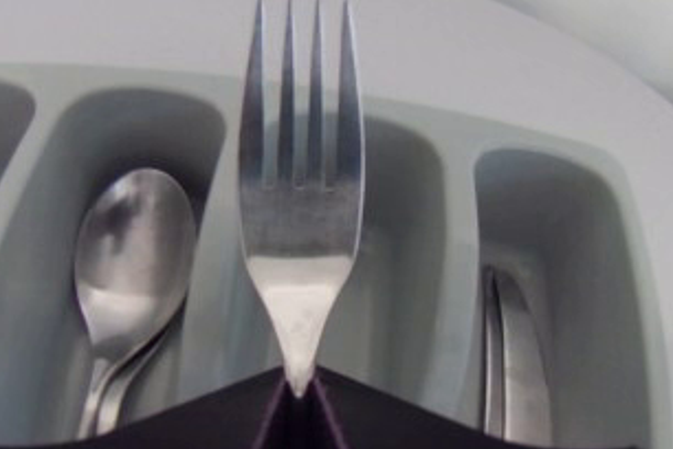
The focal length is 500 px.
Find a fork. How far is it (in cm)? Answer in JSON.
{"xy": [298, 170], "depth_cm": 9.6}
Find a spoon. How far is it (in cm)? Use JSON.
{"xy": [137, 236], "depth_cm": 15.7}
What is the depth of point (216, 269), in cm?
12.9
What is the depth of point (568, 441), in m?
0.14
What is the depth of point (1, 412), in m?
0.12
